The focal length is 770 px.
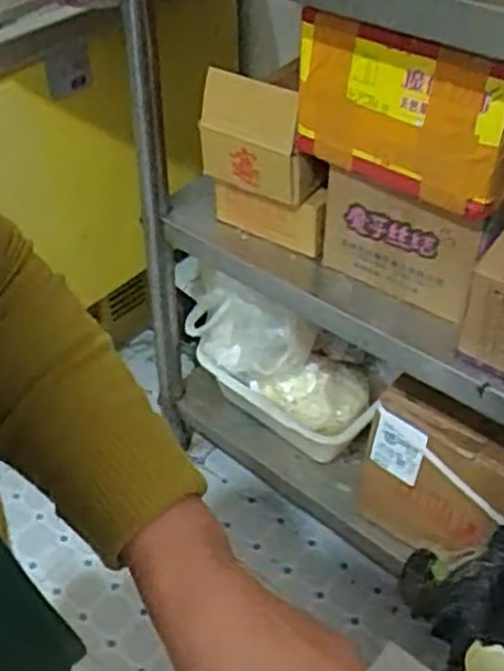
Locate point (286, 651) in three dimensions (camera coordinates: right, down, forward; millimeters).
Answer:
(15, 137, 341)

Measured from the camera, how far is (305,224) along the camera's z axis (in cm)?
108.6

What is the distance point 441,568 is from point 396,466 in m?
0.335

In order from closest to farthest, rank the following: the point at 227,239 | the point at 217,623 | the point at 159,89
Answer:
the point at 217,623
the point at 159,89
the point at 227,239

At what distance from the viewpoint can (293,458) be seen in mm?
1399

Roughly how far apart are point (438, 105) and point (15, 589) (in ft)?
2.444

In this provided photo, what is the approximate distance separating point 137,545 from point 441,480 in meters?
0.909

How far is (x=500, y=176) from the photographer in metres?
0.912

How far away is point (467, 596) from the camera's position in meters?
0.810

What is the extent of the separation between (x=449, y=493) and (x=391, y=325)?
30.0cm

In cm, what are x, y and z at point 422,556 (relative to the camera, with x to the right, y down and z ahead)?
(18.7, 24.2, 86.4)

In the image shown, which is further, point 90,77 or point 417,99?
point 90,77

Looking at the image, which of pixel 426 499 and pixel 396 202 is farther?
pixel 426 499

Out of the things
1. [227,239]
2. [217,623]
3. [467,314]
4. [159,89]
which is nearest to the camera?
[217,623]

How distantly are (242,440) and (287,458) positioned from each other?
0.317 ft

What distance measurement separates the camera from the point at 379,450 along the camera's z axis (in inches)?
46.90

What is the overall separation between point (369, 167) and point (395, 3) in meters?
0.211

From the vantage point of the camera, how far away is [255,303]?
1.292 meters

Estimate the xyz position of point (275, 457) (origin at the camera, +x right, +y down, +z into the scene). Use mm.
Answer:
(43, 220, 1407)

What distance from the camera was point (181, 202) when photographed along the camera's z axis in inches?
47.80

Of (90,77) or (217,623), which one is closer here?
(217,623)

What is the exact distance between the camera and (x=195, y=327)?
4.569ft

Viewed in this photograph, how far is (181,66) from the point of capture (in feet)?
3.444
